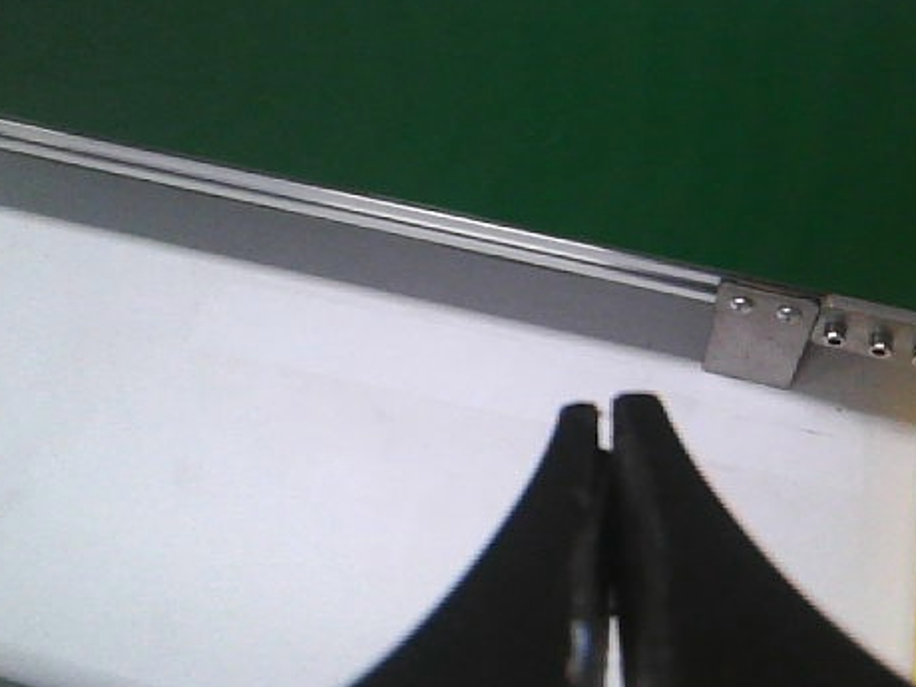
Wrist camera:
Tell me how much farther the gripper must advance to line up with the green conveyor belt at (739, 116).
Around 246 mm
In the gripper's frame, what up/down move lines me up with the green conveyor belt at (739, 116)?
22 mm down
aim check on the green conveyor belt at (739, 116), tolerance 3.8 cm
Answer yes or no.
No
